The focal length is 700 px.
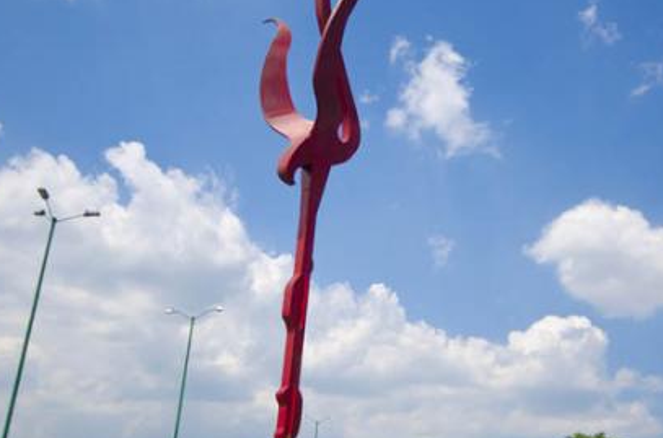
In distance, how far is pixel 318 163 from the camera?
17.0 m

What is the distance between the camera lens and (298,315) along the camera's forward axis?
51.5ft

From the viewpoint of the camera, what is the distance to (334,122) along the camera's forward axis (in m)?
17.2

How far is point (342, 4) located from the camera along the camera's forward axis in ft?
54.0

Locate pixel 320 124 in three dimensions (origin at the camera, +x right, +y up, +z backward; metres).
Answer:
(-0.22, 2.29, -16.93)

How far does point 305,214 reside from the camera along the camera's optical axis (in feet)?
54.5

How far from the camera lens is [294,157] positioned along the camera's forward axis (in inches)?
659

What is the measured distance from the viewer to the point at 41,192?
24.7 m

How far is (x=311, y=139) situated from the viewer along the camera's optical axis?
55.3ft

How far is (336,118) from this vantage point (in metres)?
17.2
